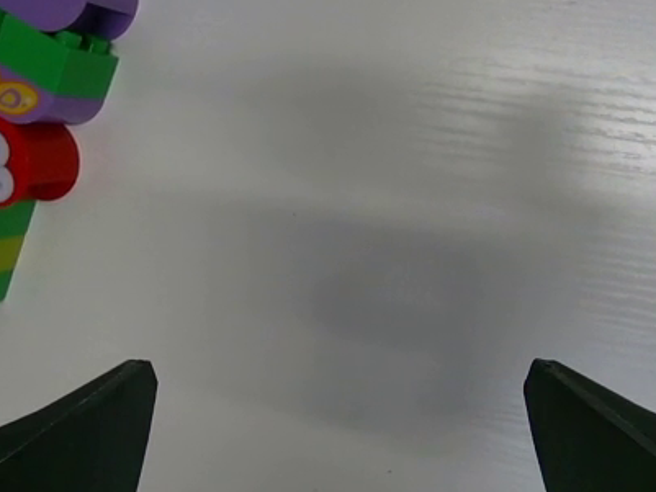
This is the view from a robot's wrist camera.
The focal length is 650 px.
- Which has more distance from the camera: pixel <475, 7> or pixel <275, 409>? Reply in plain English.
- Looks like pixel <275, 409>.
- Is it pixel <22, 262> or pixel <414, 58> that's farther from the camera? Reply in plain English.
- Pixel <22, 262> is the more distant one.
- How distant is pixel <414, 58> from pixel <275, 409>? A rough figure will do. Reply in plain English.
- My estimate is 16cm.
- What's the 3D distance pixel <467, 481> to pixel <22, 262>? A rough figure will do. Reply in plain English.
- Looks like 23cm.
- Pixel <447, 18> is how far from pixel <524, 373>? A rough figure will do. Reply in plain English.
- roughly 14cm
